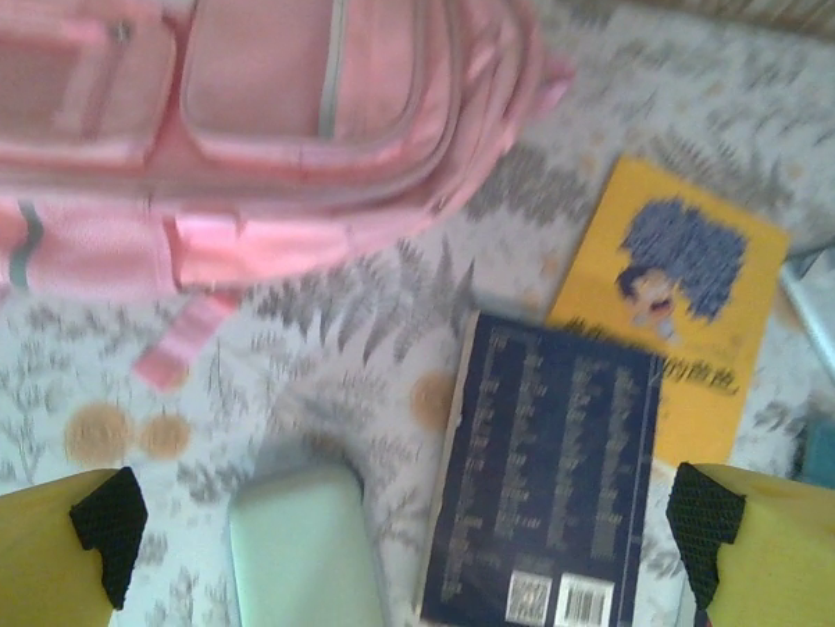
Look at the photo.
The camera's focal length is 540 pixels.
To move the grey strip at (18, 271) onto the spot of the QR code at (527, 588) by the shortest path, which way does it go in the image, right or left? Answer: right
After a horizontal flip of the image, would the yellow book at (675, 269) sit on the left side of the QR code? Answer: yes
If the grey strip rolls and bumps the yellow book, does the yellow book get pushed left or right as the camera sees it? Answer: right
